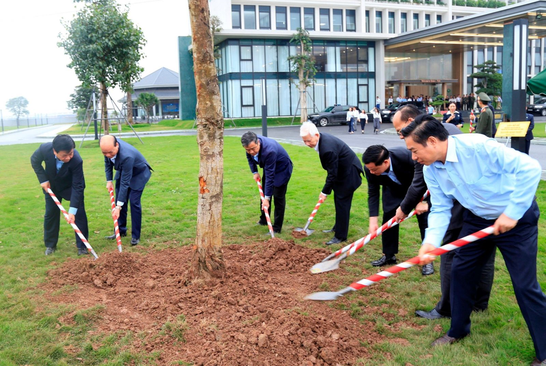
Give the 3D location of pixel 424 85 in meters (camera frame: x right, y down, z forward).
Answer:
(15.43, -9.93, 46.47)

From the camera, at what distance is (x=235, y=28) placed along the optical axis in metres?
38.6

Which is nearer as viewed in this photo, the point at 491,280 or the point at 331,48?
the point at 491,280

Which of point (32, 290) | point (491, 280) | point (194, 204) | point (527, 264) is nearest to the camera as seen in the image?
point (527, 264)

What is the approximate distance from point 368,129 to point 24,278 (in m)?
25.0

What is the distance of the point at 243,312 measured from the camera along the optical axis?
13.8 ft

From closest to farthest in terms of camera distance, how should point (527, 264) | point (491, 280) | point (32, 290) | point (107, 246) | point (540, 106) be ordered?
1. point (527, 264)
2. point (491, 280)
3. point (32, 290)
4. point (107, 246)
5. point (540, 106)

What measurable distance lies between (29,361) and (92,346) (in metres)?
0.45

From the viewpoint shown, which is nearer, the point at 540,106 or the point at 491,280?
the point at 491,280

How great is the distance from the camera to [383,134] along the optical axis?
2305 cm

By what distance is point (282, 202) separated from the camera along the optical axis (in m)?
6.95

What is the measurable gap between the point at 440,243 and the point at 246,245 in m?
3.41

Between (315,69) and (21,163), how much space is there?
78.2ft

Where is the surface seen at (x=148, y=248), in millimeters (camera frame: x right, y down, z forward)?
(-1759, 920, 6434)

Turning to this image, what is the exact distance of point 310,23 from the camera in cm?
4081

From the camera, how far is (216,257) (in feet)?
15.8

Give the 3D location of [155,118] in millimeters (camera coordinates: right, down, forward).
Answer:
(-13241, -7281, 51344)

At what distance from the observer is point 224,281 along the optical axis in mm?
4738

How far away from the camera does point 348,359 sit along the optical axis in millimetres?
3496

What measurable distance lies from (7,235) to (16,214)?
4.90ft

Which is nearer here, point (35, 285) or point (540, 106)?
point (35, 285)

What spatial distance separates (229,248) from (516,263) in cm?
383

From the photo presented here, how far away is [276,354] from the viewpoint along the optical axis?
352 cm
